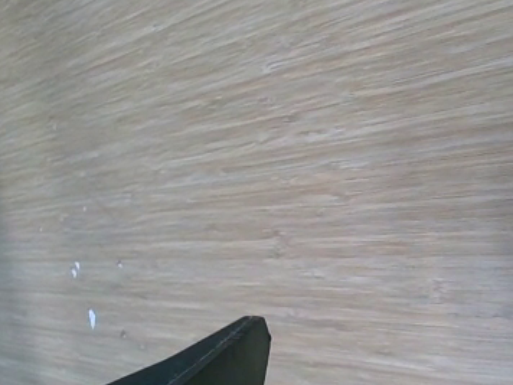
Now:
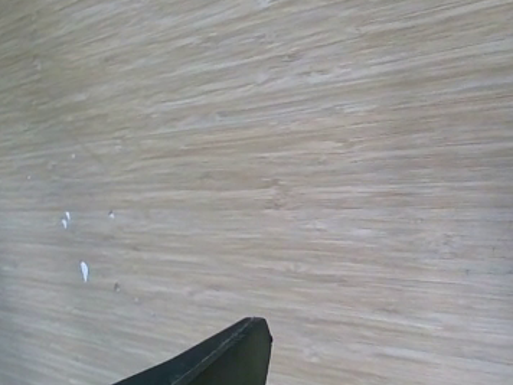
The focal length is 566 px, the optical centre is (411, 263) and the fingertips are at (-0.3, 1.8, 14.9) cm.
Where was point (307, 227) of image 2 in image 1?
[305, 275]
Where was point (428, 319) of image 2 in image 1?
[421, 361]
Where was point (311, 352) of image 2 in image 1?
out of view
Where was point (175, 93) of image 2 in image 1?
[182, 150]
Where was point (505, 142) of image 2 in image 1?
[487, 194]
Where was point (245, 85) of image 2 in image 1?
[248, 144]
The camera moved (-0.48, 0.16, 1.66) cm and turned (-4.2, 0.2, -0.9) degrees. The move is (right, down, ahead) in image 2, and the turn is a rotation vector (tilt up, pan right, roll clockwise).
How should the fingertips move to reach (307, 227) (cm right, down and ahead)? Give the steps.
Match in image 1: (305, 275)
Lens distortion: small
Corrected for the turn = (305, 275) rotated by (4.2, -0.2, 0.9) degrees = (303, 232)
Disparity in y = 232 - 227 = 5 px, too small to triangulate
Depth ≈ 29.5 cm
Right of the camera = (x - centre x) · depth / focal length = (307 - 411) · 29.5 / 566 = -5.4 cm
Down from the camera = (y - centre y) · depth / focal length = (227 - 263) · 29.5 / 566 = -1.9 cm
From the fingertips = (right, down, depth) - fingertips = (-5.4, -1.9, 29.5) - (-0.3, 1.8, 14.9) = (-5.1, -3.7, 14.6) cm
Between the fingers? no
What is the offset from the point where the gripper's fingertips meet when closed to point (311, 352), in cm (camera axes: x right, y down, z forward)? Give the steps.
Match in image 1: out of view, so can't triangulate
Depth ≈ 31.4 cm
Right of the camera = (x - centre x) · depth / focal length = (311 - 411) · 31.4 / 566 = -5.5 cm
Down from the camera = (y - centre y) · depth / focal length = (352 - 263) · 31.4 / 566 = 4.9 cm
From the fingertips = (right, down, depth) - fingertips = (-5.5, 4.9, 31.4) - (-0.3, 1.8, 14.9) = (-5.2, 3.1, 16.5) cm
Between the fingers? no
